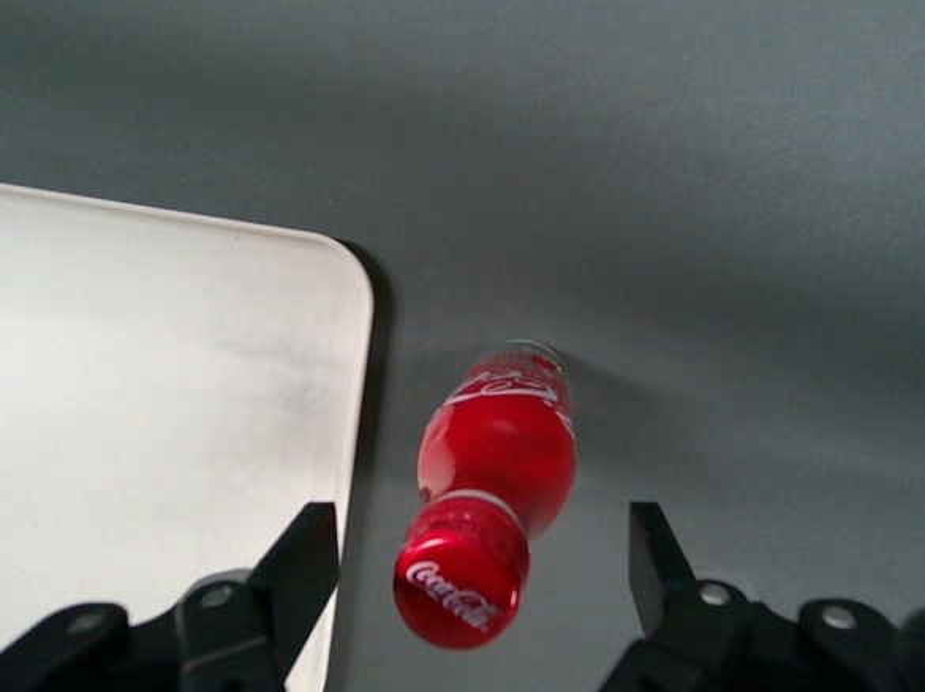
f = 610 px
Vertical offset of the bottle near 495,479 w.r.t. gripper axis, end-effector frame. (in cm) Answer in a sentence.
The TCP, moving up or down in the tool frame to center on the bottle near 495,479, needs to go 1.5 cm up.
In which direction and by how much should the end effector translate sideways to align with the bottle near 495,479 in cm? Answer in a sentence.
For the fingers to line up with the bottle near 495,479, the hand should shift 0.6 cm right.
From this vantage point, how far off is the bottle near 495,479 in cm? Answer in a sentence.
The z-distance from the camera to the bottle near 495,479 is 14.4 cm.
